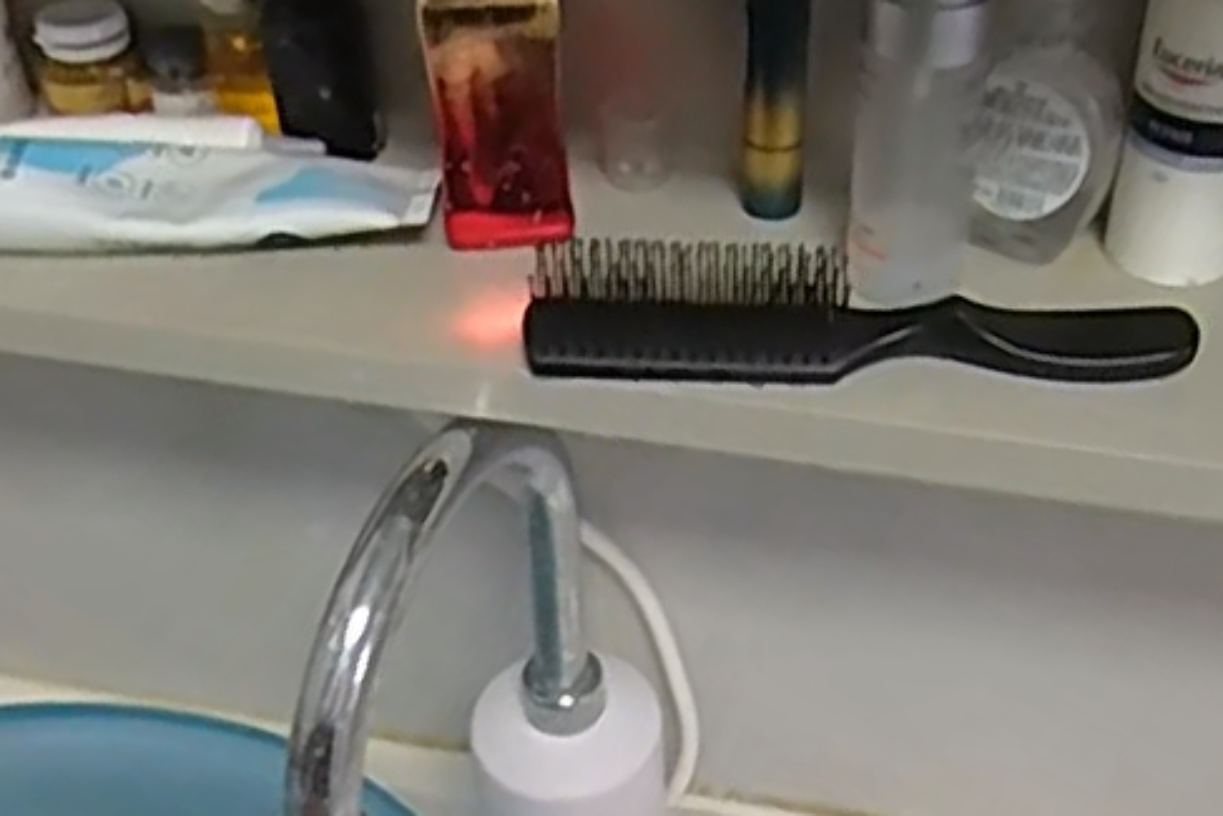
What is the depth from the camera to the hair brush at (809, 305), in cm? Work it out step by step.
Edges: (529, 305), (1197, 327)
Physical size across the line of sight ≈ 17.0 cm
Size in the image = √((1197 - 529)² + (327 - 305)²) = 668 px
Focal length ≈ 1460 px
Depth = focal length × physical size / size in the image = 1460 × 17.0 / 668 = 37.2 cm
